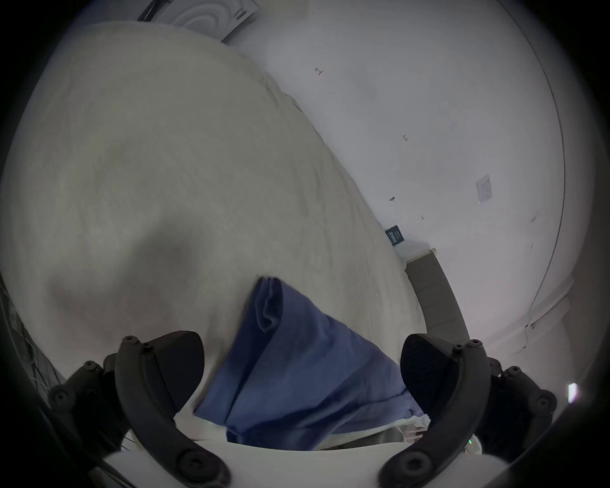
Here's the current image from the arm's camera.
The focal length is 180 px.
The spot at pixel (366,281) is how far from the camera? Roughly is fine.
about 40 centimeters

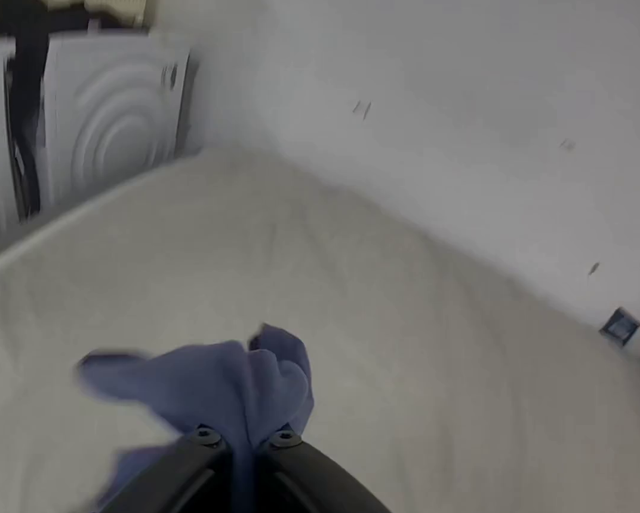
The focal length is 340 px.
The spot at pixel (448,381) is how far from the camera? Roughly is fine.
about 56 centimeters

